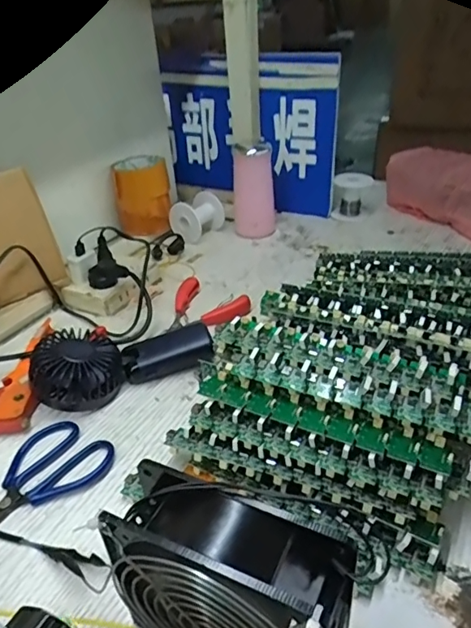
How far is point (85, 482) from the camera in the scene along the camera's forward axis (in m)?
0.41

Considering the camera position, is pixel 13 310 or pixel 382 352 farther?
pixel 13 310

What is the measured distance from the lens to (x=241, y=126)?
76.2 cm

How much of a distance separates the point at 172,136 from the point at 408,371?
0.64 m

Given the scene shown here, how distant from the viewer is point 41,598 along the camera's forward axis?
0.34m

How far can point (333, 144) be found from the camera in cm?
73.4

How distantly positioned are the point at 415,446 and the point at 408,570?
8.0 cm

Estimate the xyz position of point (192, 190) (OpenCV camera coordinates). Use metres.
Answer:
(-0.077, -0.223, 0.899)

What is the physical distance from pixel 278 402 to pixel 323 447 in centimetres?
4.8

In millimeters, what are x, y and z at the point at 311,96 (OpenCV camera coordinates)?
(109, -312, 714)

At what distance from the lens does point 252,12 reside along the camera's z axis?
67.0cm

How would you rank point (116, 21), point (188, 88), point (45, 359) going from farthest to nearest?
point (188, 88)
point (116, 21)
point (45, 359)

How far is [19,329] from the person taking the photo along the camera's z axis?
1.985 feet

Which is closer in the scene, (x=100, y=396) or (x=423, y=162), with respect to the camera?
(x=100, y=396)

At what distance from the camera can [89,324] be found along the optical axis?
1.981ft

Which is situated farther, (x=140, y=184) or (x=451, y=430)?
(x=140, y=184)

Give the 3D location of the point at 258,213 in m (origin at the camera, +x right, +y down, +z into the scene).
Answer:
(0.035, -0.151, 0.753)

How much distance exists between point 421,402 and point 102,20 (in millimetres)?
658

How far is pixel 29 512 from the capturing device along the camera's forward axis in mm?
388

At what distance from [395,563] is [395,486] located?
0.05 metres

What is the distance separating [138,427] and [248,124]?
0.50 meters

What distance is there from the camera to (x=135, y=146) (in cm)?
79.4

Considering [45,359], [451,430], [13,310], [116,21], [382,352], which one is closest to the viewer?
[451,430]
